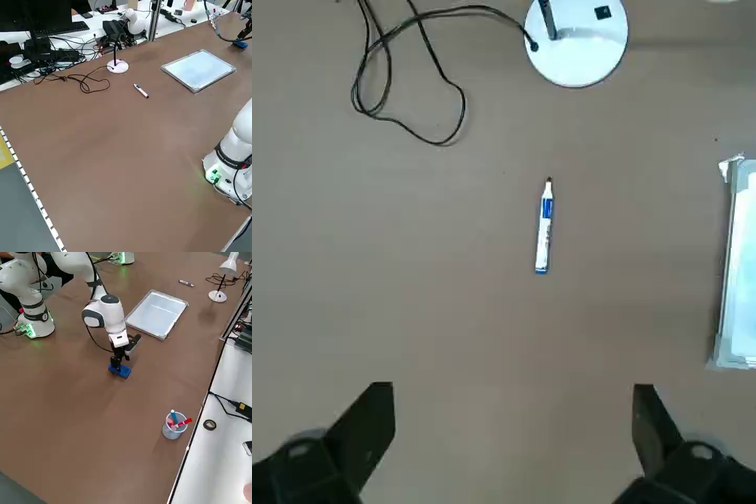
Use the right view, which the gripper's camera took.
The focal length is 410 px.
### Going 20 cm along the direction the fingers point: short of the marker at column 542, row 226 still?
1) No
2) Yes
2)

